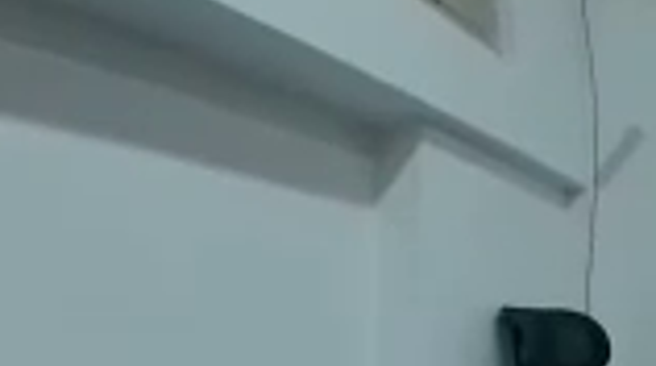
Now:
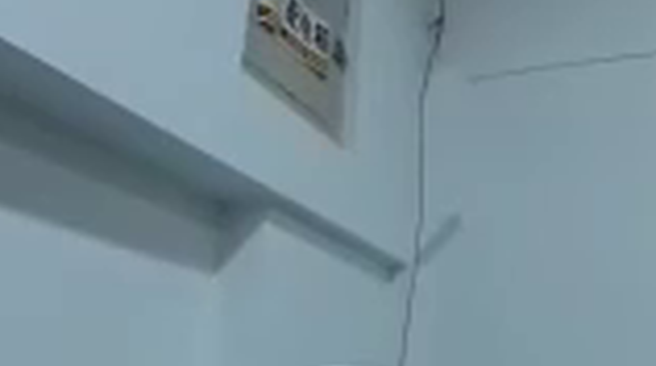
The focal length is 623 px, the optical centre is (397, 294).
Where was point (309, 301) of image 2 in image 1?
[481, 231]
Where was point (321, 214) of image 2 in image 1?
[486, 132]
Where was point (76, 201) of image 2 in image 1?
[211, 134]
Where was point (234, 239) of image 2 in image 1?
[392, 165]
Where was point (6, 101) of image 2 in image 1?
[120, 31]
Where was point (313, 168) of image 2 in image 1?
[472, 80]
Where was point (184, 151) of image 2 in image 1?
[325, 66]
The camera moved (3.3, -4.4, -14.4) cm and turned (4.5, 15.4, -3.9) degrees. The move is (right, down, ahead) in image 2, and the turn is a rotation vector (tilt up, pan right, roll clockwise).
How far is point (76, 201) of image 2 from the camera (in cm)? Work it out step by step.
Match in image 1: (211, 134)
Lens distortion: too large to triangulate
Depth ≈ 94.0 cm
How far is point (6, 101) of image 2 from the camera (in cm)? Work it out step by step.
Match in image 1: (120, 31)
Lens distortion: too large to triangulate
Depth ≈ 81.0 cm
